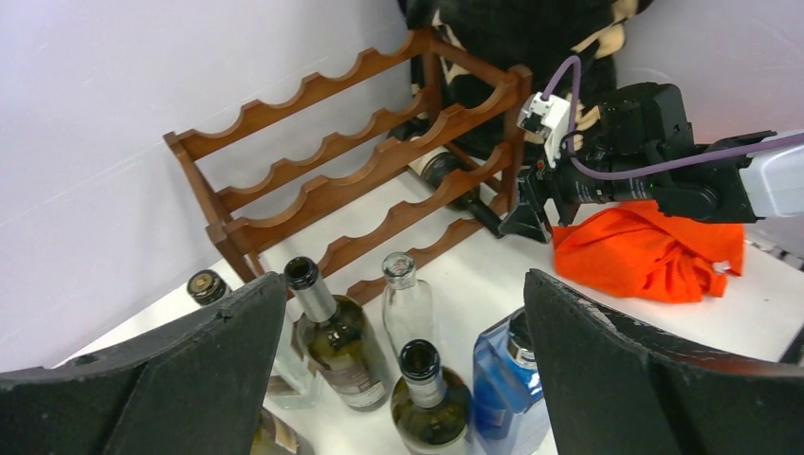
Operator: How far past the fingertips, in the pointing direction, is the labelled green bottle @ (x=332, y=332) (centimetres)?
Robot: 9.4 centimetres
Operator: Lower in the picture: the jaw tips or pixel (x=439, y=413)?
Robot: Pixel (x=439, y=413)
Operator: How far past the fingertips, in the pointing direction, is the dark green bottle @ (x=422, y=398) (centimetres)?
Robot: 1.6 centimetres
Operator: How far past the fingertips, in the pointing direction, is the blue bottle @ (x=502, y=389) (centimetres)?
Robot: 1.7 centimetres
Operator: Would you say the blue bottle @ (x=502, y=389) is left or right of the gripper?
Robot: Right
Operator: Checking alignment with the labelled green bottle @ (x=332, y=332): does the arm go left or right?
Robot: Left
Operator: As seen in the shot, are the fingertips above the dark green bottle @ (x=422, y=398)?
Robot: Yes
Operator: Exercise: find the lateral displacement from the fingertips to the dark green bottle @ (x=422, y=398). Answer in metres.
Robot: Right by 0.012 metres
